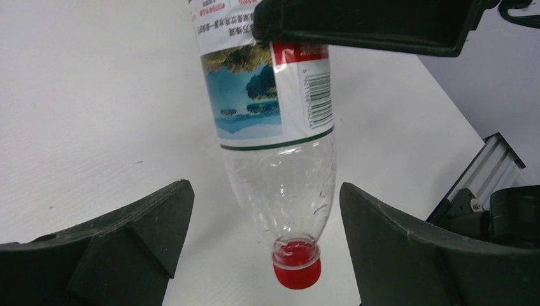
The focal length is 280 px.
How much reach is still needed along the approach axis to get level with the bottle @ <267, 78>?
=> 1.7 centimetres
